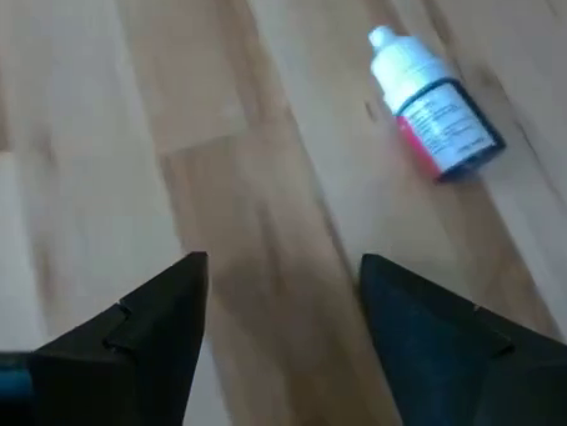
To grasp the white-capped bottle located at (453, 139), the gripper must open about 18 mm.
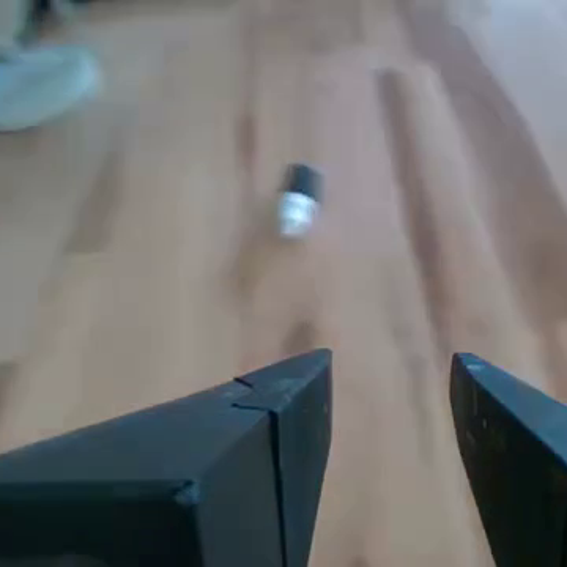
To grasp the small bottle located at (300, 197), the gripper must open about 22 mm.
